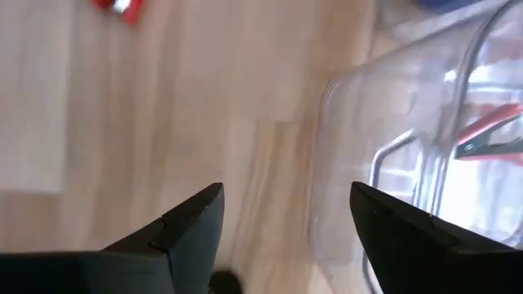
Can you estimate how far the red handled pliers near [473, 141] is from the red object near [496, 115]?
That's roughly 3.2cm.
